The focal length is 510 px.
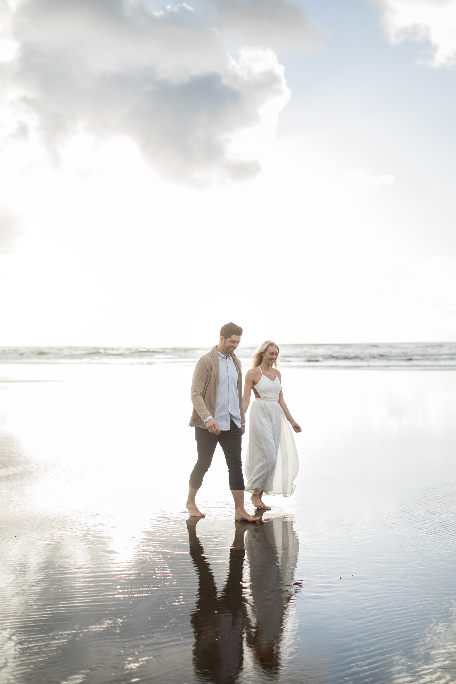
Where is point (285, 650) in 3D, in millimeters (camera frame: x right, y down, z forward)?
(284, 1530, 2541)

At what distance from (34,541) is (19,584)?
81 cm

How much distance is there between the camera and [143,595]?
3129mm

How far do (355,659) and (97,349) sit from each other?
2517 inches

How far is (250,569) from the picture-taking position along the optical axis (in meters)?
3.56

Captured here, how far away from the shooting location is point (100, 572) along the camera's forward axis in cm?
346

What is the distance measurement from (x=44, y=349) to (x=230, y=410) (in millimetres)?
64002

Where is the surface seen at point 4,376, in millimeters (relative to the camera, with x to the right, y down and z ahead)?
(-9444, 1480, 21719)

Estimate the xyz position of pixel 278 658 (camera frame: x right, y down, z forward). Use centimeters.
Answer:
(25, 153, 248)

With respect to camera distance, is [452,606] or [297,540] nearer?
[452,606]

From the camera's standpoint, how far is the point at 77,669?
93.1 inches

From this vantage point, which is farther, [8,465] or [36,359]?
[36,359]

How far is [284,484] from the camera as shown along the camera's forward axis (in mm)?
5195

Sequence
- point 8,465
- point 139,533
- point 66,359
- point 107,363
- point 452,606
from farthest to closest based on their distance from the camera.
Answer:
point 66,359, point 107,363, point 8,465, point 139,533, point 452,606

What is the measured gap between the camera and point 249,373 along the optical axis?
5.40 meters

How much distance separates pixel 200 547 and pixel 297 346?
2417 inches

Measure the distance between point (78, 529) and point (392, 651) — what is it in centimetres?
275

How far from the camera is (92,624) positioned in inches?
109

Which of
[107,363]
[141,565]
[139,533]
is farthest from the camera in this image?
[107,363]

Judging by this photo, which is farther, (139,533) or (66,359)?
(66,359)

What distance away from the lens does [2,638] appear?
2639mm

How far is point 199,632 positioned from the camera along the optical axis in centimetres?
271

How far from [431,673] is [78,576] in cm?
219
